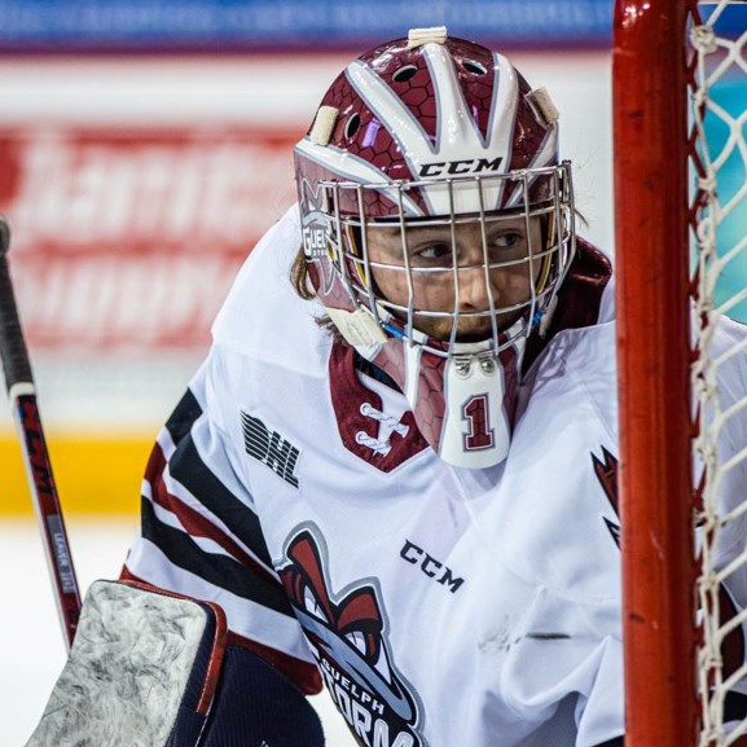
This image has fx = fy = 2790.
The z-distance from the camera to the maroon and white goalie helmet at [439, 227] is 2.21 meters.
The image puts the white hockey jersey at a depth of 2.29 meters.
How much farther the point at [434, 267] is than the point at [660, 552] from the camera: 0.29 meters.
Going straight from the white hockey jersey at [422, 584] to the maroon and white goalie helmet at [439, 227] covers 0.30 meters.
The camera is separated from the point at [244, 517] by 2.50 meters.
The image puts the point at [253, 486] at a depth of 2.46 meters.
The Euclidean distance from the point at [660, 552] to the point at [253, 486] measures 0.62 meters.
